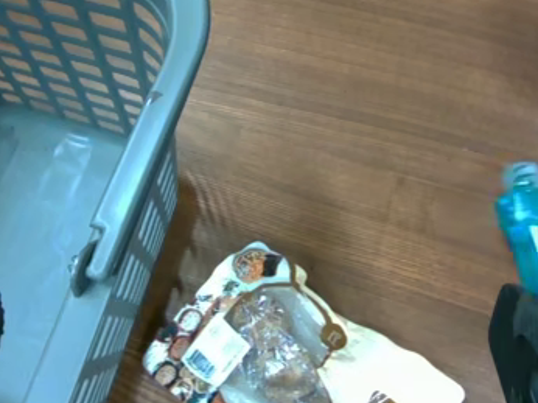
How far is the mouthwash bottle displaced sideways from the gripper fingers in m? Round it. 0.26 m to the right
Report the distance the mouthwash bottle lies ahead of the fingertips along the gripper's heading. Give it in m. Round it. About 0.30 m
